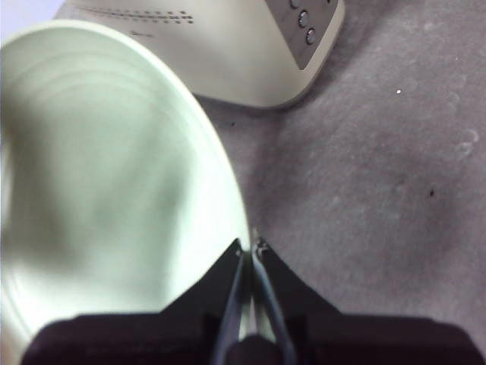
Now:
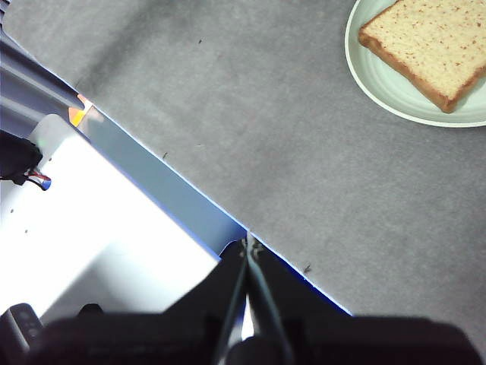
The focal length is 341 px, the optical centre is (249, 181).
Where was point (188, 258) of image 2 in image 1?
out of view
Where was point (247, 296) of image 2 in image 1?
on the gripper
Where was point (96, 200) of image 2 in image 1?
out of view
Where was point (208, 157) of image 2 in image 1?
hidden
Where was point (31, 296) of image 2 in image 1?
out of view
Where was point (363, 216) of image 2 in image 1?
out of view
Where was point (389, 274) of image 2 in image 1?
out of view
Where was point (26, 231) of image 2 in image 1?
out of view
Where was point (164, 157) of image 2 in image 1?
hidden
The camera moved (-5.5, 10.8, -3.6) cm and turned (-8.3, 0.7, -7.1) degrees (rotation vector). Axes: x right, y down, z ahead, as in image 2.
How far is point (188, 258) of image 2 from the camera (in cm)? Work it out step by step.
Same point in image 1: out of view, so can't triangulate
Depth by eye: about 37.3 cm
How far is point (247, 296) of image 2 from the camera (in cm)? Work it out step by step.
Same point in image 1: it moves with the camera, so can't triangulate
Depth by eye: about 12.0 cm
